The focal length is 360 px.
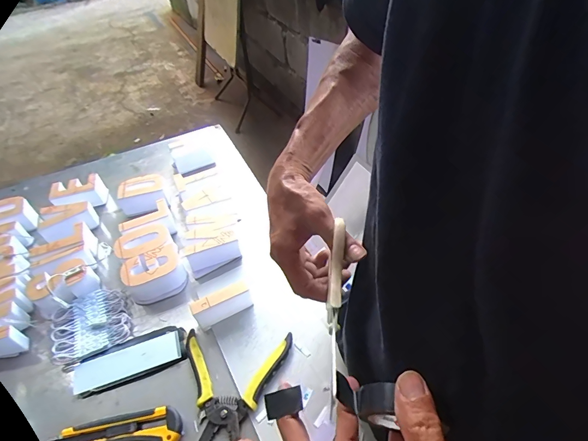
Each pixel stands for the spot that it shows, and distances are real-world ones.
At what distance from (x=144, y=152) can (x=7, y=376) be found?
503 mm

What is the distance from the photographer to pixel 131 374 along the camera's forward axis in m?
0.47

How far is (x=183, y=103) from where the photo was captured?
254.2 centimetres

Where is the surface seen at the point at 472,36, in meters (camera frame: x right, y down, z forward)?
(0.097, -0.100, 0.197)

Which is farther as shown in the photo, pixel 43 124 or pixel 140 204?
pixel 43 124

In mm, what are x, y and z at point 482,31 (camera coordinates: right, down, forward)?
(100, -100, 193)

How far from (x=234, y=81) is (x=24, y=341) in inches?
91.04

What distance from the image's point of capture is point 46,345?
51.9 centimetres

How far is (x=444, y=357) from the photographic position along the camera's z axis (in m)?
0.26

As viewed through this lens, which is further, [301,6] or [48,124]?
[48,124]

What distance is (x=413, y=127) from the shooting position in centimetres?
23.6

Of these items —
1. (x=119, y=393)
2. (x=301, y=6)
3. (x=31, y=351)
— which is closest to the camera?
(x=119, y=393)

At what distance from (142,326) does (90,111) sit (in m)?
2.40

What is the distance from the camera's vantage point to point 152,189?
0.68 m

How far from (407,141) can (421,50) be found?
5.5cm

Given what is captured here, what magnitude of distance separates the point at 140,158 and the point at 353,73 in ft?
1.90

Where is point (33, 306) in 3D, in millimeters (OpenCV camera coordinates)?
(-389, 128, 542)

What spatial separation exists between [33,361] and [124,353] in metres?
0.14

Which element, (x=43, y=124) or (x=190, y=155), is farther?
(x=43, y=124)

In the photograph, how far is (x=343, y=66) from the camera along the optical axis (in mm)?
416

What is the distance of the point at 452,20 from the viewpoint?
8.02 inches

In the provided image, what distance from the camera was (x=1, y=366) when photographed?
0.50m

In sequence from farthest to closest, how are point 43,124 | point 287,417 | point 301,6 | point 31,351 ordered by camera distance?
point 43,124
point 301,6
point 31,351
point 287,417
